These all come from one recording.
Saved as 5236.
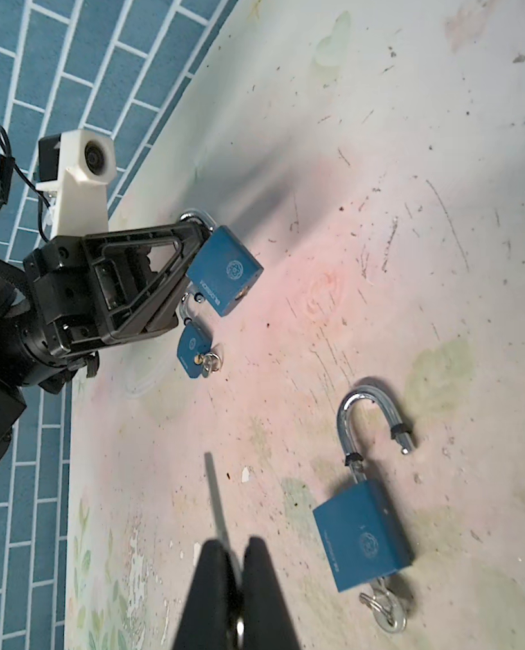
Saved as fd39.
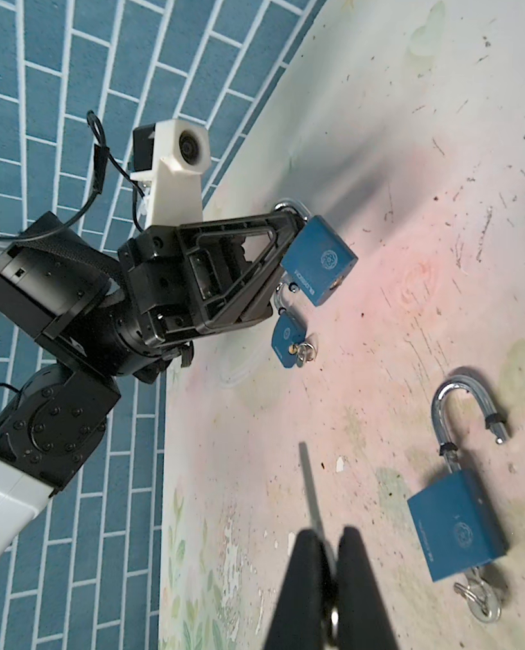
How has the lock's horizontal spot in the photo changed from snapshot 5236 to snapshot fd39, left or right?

right

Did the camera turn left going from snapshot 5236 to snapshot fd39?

yes

